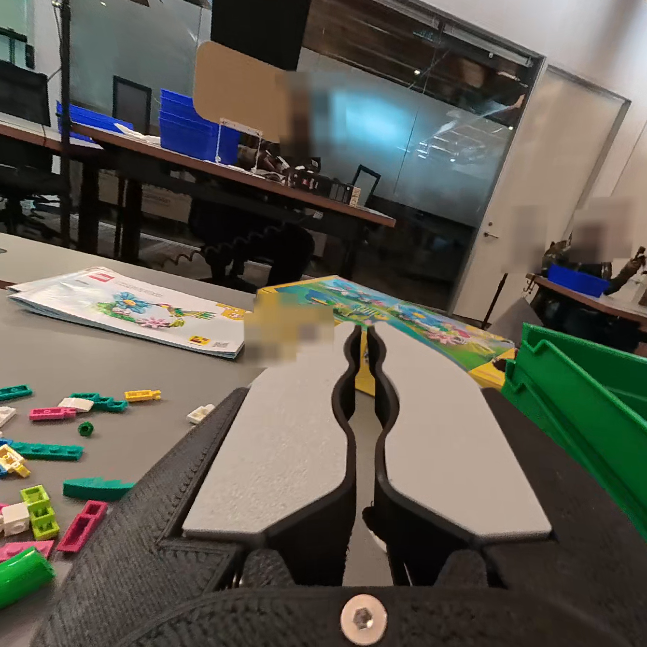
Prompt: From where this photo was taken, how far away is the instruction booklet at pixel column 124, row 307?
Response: About 42.0 cm.

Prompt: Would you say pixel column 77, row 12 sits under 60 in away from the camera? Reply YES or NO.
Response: NO

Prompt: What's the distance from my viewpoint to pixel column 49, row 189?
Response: Pixel column 49, row 189 sits about 241.9 cm away.

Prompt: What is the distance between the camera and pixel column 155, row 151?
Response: About 151.1 cm from the camera.

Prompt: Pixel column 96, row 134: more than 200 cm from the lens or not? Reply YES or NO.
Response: NO

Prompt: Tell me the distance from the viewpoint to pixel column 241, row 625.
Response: Approximately 4.7 cm.

